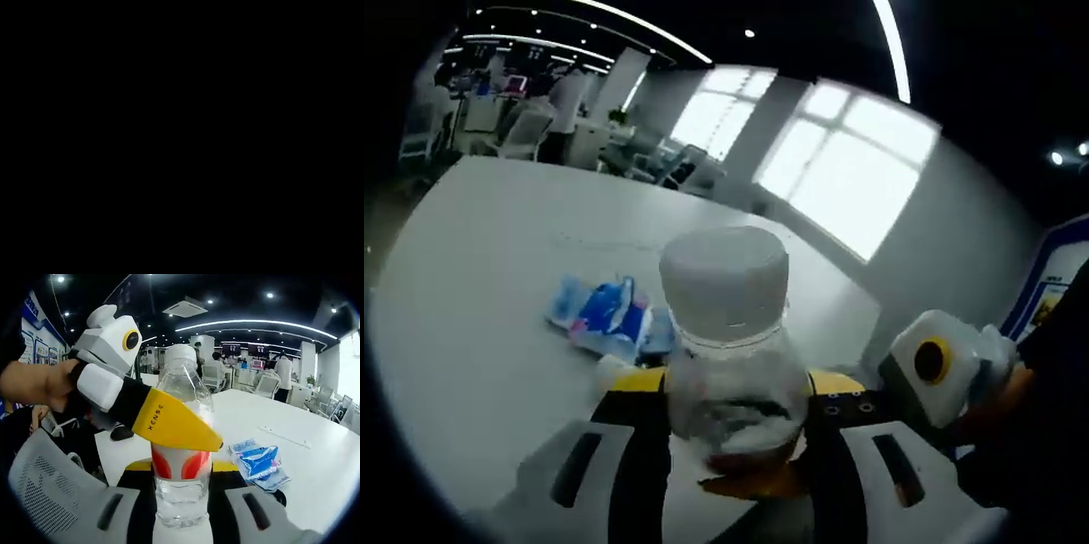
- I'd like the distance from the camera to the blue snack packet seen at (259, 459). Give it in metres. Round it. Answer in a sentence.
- The distance from the camera to the blue snack packet seen at (259, 459) is 0.24 m.
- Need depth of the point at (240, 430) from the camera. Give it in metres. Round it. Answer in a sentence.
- From the lens, the point at (240, 430) is about 0.46 m away.
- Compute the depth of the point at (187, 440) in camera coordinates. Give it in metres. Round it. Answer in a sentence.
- Seen from the camera, the point at (187, 440) lies at a depth of 0.06 m.
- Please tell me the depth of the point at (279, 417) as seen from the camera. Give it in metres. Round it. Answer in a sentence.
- Looking through the camera, the point at (279, 417) is about 0.54 m away.
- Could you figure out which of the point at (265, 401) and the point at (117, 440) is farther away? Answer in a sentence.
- Between the point at (265, 401) and the point at (117, 440), the greater distance from the camera belongs to the point at (265, 401).
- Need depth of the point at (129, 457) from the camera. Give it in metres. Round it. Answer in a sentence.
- Looking through the camera, the point at (129, 457) is about 0.34 m away.
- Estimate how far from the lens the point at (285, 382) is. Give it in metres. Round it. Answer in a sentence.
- Relative to the camera, the point at (285, 382) sits at a depth of 1.80 m.
